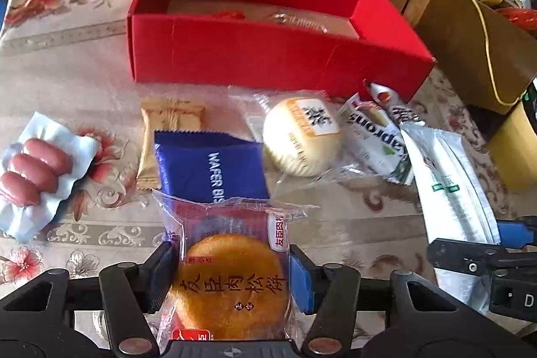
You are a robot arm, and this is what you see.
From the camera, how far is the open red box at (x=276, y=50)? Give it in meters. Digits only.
0.249

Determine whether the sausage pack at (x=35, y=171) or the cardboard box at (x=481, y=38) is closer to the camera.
sausage pack

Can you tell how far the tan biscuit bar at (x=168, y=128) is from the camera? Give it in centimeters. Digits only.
23.1

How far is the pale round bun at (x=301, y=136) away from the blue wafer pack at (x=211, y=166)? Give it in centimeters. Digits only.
6.4

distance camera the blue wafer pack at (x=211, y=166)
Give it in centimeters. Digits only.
21.2

